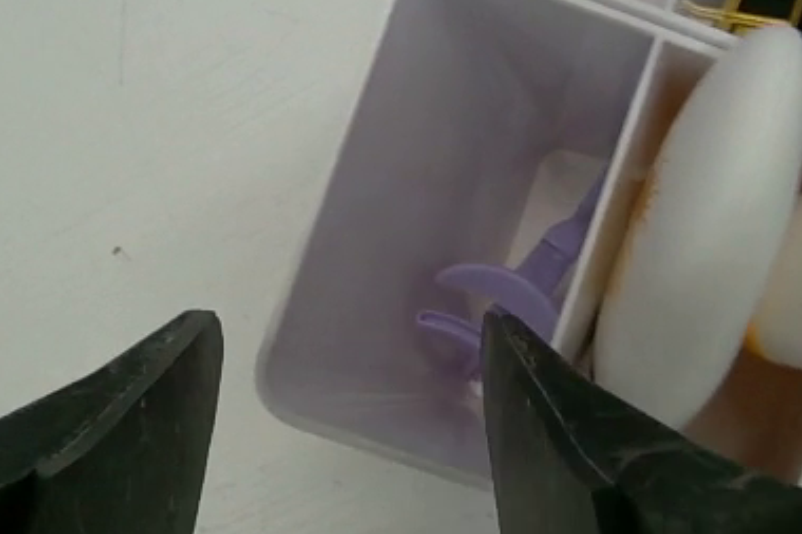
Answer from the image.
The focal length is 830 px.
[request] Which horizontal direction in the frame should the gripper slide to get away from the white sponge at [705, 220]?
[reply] left
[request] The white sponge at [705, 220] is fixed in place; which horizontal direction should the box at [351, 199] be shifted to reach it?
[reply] right
